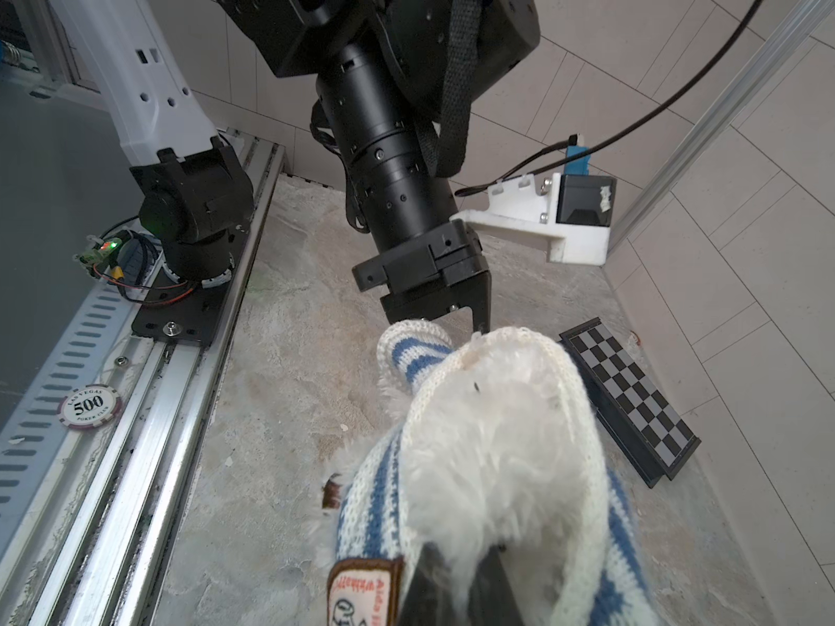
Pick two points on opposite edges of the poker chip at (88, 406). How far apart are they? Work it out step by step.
Actual size ~ 3.9 cm
Edges: (79, 388), (99, 426)
Size in the image = sqrt((99 - 79)**2 + (426 - 388)**2) = 43 px
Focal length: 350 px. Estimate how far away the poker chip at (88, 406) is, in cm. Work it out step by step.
Depth = focal length * actual size / size in the image = 350 * 3.9 / 43 = 31.7 cm
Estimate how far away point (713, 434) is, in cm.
60.1
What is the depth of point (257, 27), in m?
0.178
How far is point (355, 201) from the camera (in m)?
0.224
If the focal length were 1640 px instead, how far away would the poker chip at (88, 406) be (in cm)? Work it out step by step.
Depth = focal length * actual size / size in the image = 1640 * 3.9 / 43 = 148.7 cm
